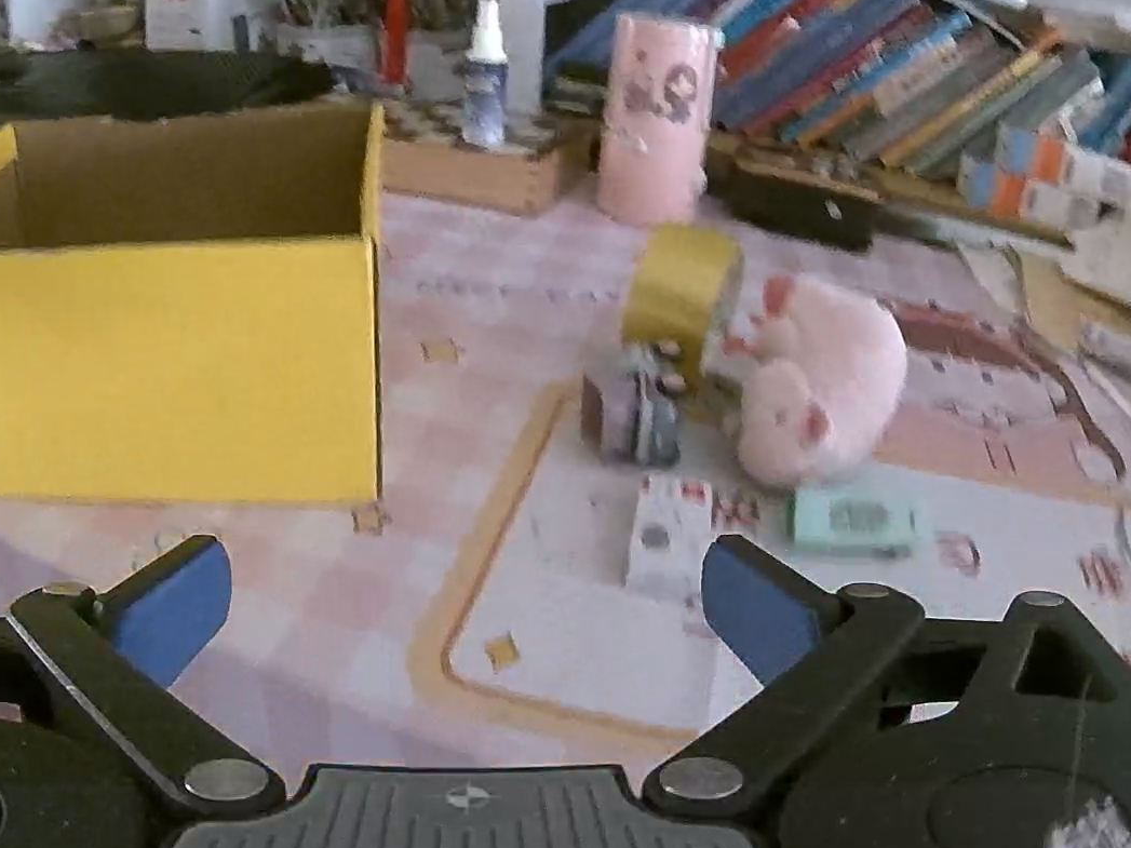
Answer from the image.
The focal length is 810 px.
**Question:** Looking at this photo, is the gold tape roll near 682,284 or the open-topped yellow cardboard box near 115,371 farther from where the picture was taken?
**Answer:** the gold tape roll

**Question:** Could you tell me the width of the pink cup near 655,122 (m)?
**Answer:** approx. 0.083 metres

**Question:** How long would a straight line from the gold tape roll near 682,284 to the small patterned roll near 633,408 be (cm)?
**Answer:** approx. 7.0 centimetres

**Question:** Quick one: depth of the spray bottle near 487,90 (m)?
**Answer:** approx. 0.608 metres

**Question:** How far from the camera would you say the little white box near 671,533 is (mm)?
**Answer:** approx. 299 millimetres

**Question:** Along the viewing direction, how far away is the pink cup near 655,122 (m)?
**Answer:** approx. 0.580 metres

